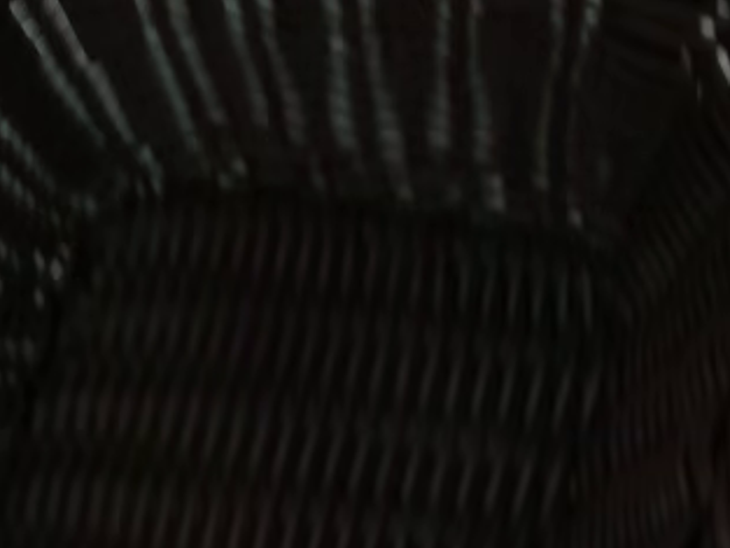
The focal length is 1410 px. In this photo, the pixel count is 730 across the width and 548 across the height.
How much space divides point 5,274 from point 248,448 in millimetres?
80

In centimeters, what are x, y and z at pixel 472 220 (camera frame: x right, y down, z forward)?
(2.8, -1.4, 36.9)

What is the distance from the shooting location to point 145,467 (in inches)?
13.91

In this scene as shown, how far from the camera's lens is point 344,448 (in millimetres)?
346

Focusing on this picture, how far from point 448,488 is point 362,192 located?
3.42 inches

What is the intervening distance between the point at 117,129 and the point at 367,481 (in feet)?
0.385

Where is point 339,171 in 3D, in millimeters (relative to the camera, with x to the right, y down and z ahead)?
(-7, -27, 377)

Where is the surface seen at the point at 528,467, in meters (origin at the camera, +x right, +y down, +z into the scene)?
(0.038, 0.045, 0.335)

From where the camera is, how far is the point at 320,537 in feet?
1.105

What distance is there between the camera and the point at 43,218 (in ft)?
1.239

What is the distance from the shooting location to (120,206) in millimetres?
391

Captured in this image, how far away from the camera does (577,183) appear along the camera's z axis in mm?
350

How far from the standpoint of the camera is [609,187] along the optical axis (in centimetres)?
34.4

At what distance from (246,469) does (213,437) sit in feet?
0.042

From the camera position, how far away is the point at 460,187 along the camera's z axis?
368 millimetres

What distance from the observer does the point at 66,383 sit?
1.208 feet
